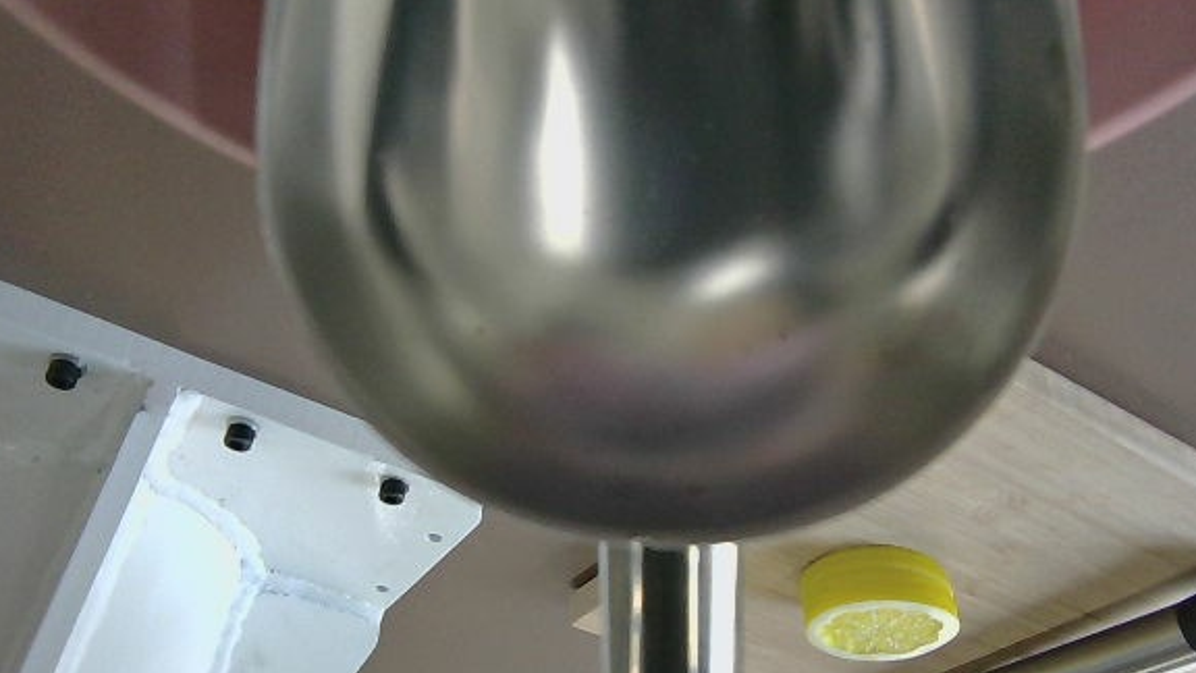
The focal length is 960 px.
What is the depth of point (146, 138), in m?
0.265
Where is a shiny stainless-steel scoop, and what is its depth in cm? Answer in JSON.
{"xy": [669, 187], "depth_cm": 10.9}
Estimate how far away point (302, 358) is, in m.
0.335
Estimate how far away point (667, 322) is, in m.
0.110
